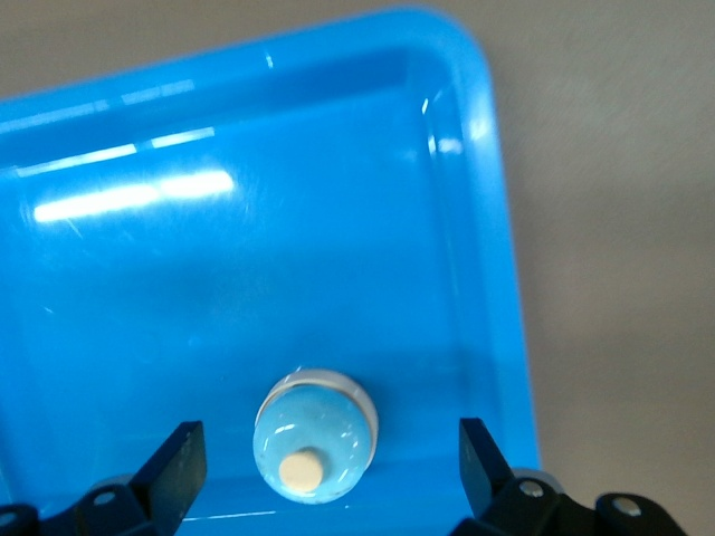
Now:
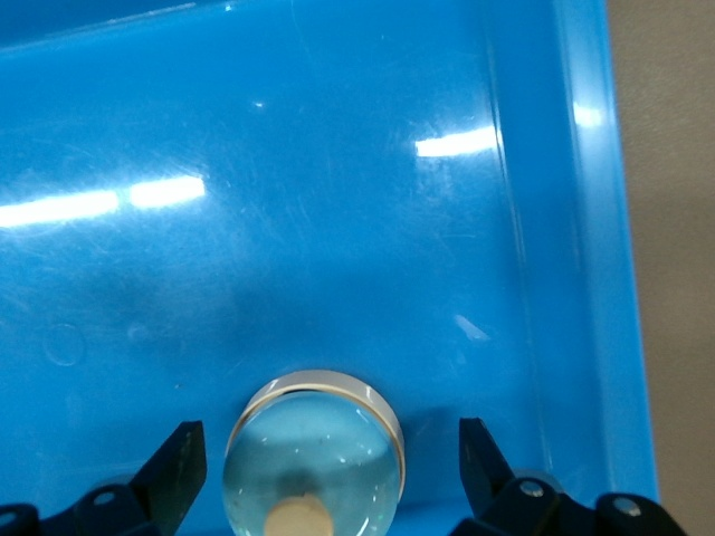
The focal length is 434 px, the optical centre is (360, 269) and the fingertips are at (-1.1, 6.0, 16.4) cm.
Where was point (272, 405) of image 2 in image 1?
[285, 394]
